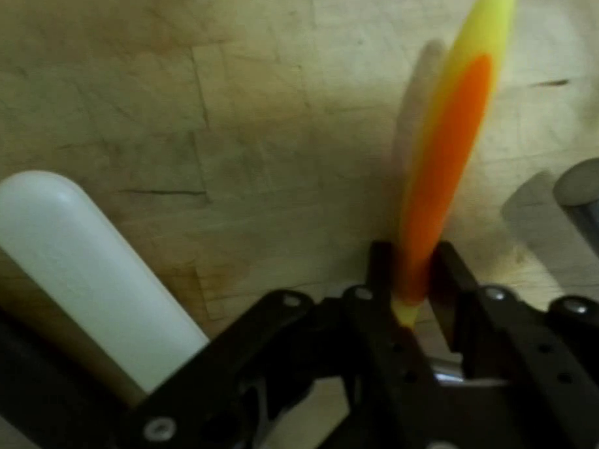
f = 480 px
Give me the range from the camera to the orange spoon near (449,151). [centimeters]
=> Roughly 12.9 centimeters.
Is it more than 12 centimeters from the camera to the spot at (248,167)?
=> Yes.
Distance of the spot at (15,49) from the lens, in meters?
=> Its depth is about 0.138 meters.
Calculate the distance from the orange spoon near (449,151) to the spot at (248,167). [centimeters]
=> Straight line: 6.3 centimeters.
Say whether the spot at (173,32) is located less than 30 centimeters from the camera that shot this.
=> Yes.
